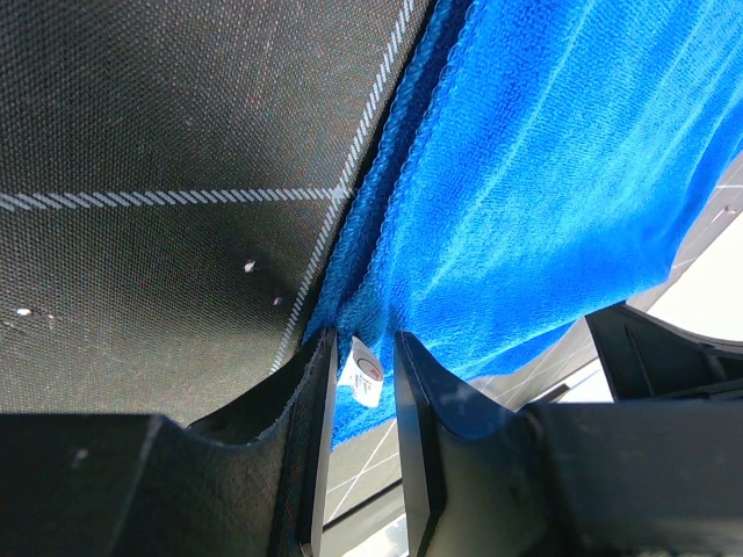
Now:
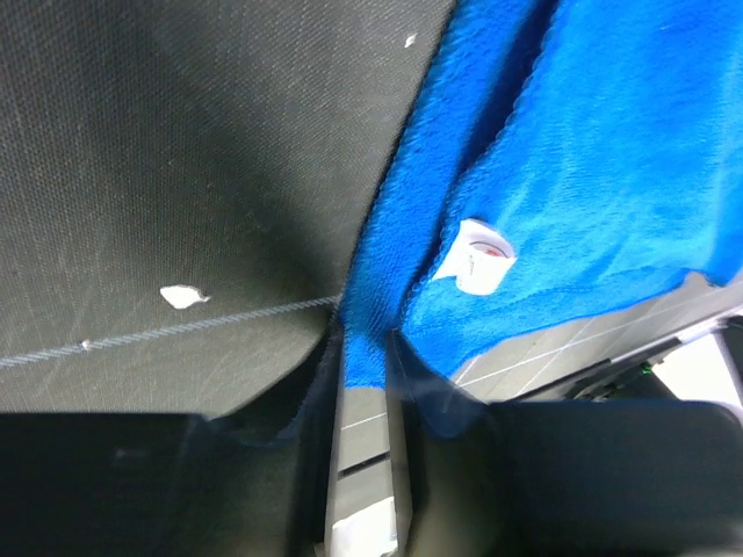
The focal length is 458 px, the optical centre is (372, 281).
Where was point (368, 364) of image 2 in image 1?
hidden
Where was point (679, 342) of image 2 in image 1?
[568, 388]
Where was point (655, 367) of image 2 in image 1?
hidden
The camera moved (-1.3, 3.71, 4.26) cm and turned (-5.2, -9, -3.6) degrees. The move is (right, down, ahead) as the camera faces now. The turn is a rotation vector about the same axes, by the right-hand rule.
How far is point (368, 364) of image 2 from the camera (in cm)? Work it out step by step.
Same point in image 1: hidden, so can't triangulate
Depth by eye ~ 16.9 cm
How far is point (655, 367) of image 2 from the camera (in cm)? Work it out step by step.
Same point in image 1: hidden, so can't triangulate
Depth by eye ~ 54.6 cm
